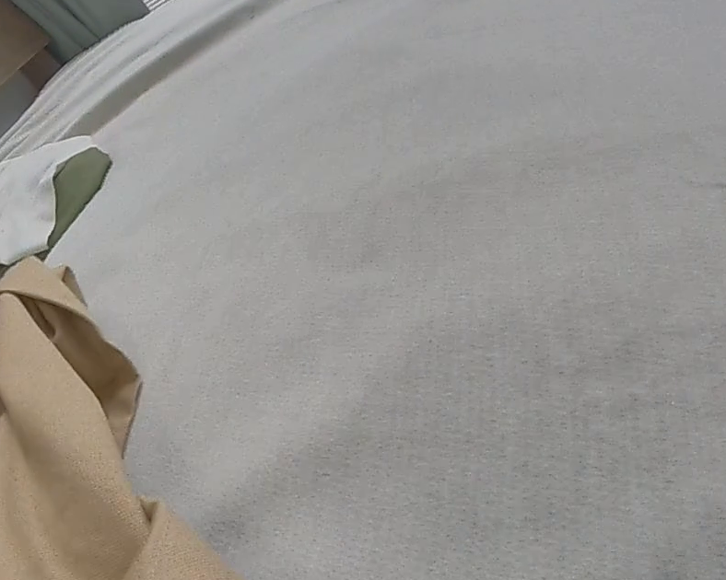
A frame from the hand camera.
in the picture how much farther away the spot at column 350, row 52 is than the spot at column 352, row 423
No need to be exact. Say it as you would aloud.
eighteen centimetres
